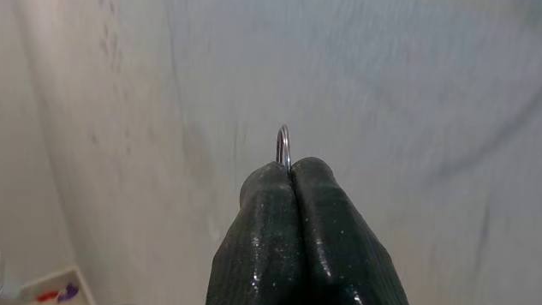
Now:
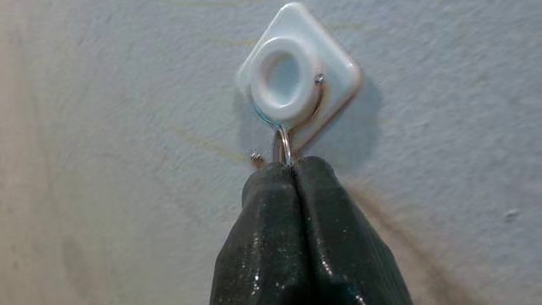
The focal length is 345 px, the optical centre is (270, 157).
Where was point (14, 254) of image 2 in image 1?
[129, 137]
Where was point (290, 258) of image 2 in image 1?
on the gripper
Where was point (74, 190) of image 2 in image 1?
[203, 72]
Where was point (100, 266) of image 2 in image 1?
[226, 156]
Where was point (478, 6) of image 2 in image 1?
out of view
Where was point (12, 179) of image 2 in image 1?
[130, 61]
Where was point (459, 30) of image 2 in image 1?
out of view
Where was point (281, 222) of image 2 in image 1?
on the gripper
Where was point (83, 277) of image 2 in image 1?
[203, 165]
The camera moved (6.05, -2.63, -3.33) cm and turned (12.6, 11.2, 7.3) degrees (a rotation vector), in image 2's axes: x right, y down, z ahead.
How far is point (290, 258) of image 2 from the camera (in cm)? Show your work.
In image 1: it moves with the camera, so can't triangulate
Depth by eye ≈ 6.1 cm
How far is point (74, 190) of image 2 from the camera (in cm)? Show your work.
In image 1: (203, 72)
Lens distortion: small
Corrected for the turn = (203, 72) rotated by (-12.6, -11.2, -7.3) degrees = (126, 161)
Shift in x = 126 - 74 = 52 px
Pixels from centre = 126 - 270 = -144 px
Depth = (focal length · move right - pixels from centre · move ahead) / shift = (345 · 6.05 - (-144) · (-3.33)) / 52 = (2087.25 - 479.52) / 52 = 1607.73 / 52 = 30.9 cm
